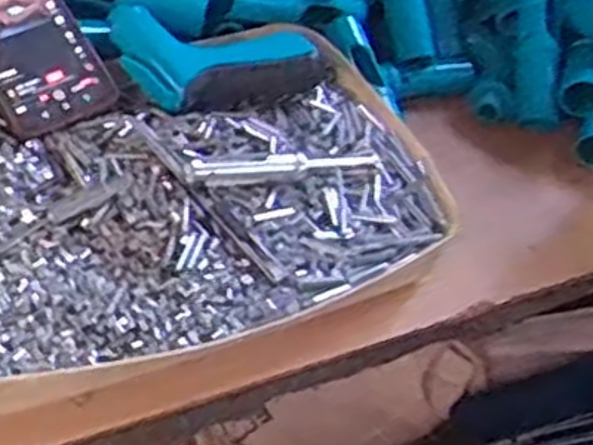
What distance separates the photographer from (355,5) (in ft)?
2.37

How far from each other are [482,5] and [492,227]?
20.5cm

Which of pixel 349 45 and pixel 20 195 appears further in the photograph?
pixel 349 45

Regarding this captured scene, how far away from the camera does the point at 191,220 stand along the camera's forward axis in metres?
0.55

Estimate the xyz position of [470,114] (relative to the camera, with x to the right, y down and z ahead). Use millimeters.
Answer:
(131, -84, 744)

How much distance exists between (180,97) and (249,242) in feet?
0.38

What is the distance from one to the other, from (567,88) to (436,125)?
96 mm

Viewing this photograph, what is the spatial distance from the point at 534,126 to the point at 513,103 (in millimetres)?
32

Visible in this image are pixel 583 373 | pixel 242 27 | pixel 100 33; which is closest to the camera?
pixel 100 33

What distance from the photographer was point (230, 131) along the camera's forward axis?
0.62m

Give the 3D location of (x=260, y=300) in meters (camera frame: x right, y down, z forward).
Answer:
(-0.022, 0.044, 0.529)

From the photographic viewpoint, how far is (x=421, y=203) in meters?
0.62

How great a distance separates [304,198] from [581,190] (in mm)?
252

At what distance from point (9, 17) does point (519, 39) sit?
0.41 meters

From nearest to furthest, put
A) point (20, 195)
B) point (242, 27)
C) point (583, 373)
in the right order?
point (20, 195), point (242, 27), point (583, 373)

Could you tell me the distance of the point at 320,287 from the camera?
55.2 cm

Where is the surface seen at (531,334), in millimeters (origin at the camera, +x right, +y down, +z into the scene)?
(206, 100, 876)

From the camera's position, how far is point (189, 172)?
21.97 inches

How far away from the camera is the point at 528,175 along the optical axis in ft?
2.40

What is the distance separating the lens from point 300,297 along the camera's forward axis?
540 millimetres

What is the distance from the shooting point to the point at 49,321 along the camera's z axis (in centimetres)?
48.0

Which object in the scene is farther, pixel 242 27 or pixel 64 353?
pixel 242 27
